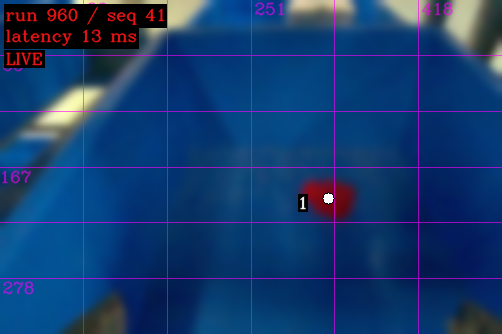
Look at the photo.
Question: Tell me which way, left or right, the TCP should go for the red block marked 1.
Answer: Right.

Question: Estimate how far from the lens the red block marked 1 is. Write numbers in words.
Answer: Eighteen inches.

